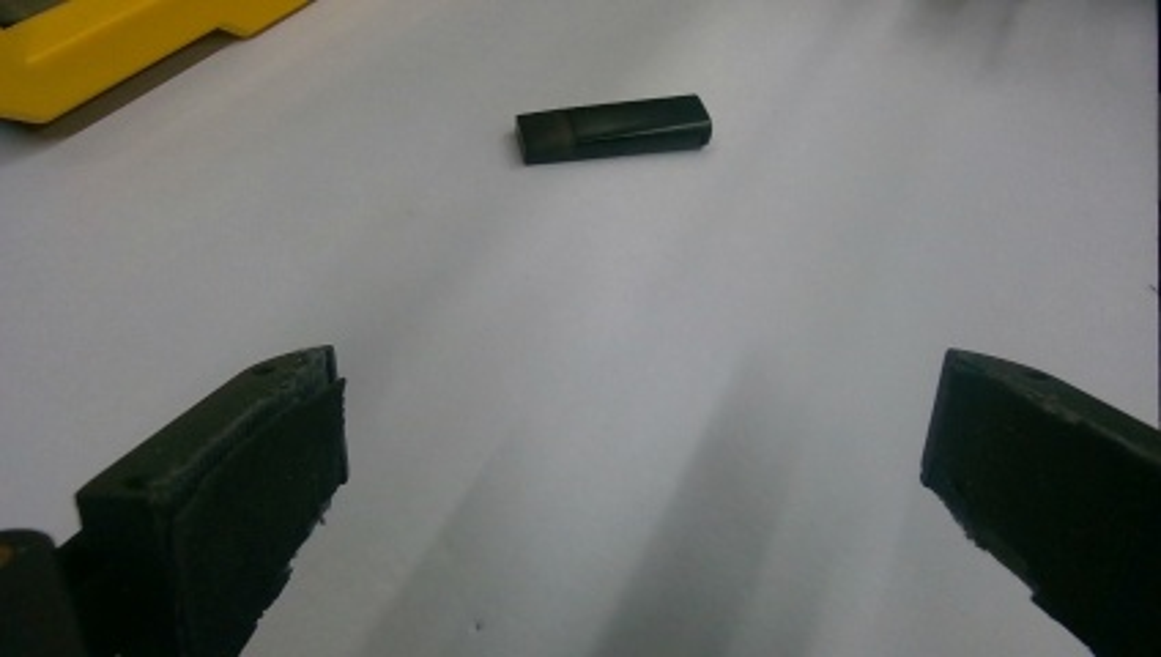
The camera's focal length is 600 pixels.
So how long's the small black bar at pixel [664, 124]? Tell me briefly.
0.061 m, roughly.
